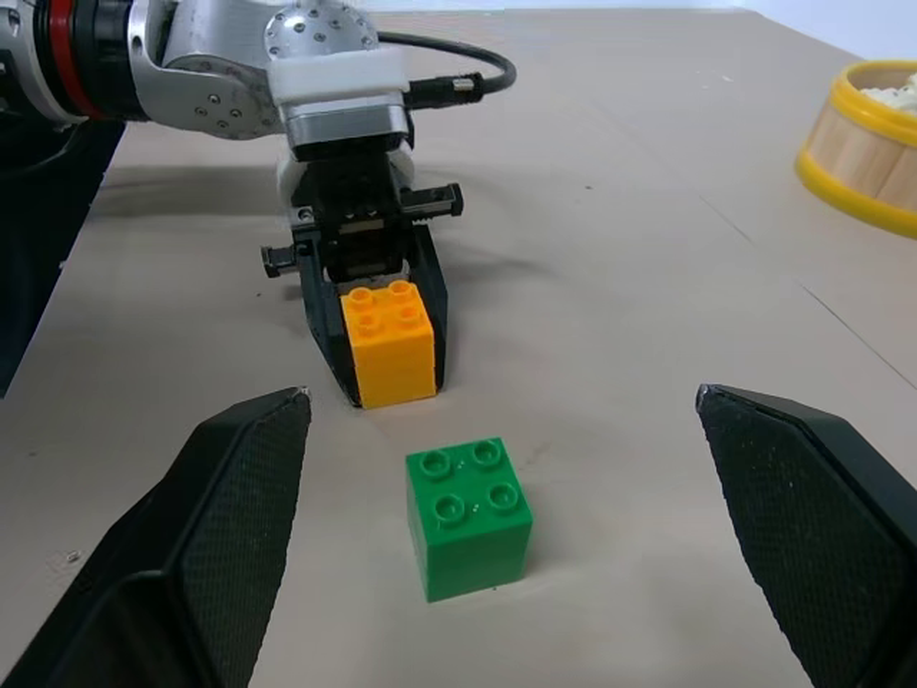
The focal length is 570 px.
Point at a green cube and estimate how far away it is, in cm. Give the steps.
Position in the image: (469, 515)
Edges: (455, 444), (486, 589)
Size in the image = √((486 - 455)² + (589 - 444)²) = 148 px
Physical size ≈ 4.5 cm
Distance = focal length × physical size / size in the image = 570 × 4.5 / 148 = 17.3 cm
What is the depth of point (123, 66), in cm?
24.8
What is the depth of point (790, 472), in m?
0.075
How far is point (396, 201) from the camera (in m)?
0.242
